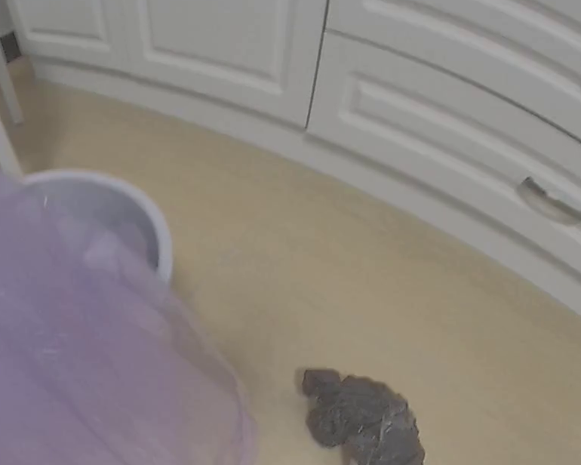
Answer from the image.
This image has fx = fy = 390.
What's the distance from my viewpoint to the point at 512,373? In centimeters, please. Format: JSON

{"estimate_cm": 55}

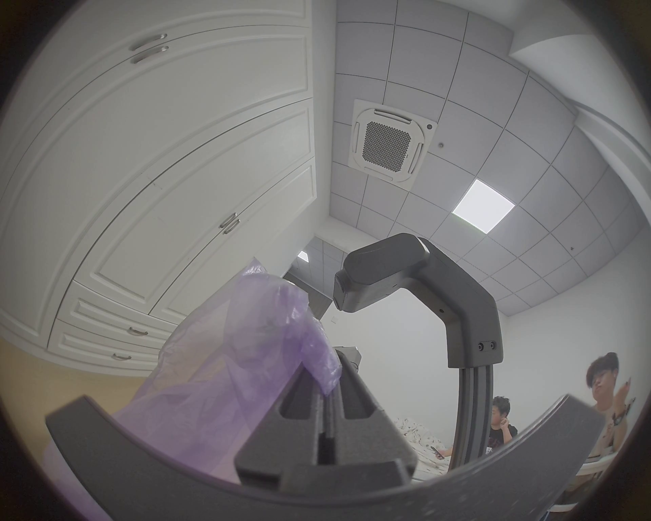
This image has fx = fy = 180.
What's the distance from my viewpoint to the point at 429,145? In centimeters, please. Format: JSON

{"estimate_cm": 147}

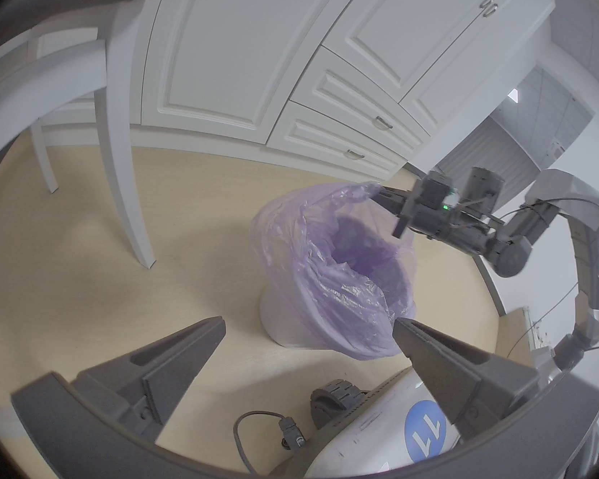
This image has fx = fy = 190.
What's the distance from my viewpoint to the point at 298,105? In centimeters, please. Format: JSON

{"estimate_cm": 50}

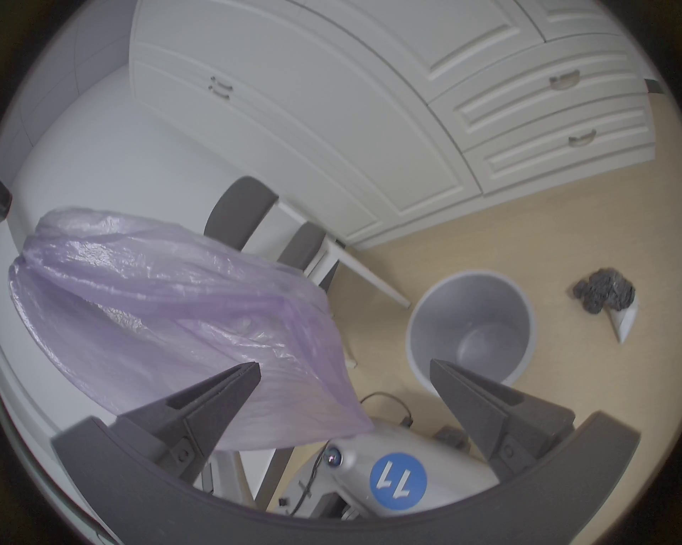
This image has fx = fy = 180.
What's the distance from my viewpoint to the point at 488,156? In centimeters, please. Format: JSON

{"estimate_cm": 41}

